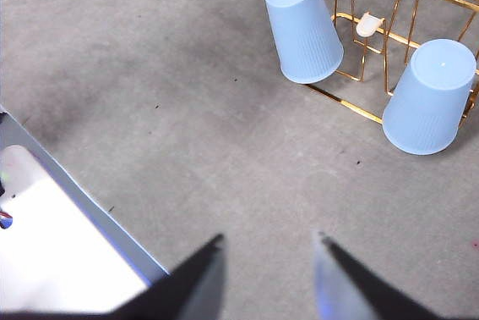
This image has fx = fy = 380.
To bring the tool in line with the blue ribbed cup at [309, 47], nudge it right.
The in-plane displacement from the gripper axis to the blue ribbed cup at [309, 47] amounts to 1.5 in right and 1.7 in up.
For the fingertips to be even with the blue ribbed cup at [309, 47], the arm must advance 13.6 in.
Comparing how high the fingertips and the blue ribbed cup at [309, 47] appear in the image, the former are lower.
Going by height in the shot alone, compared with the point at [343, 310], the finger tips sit higher.
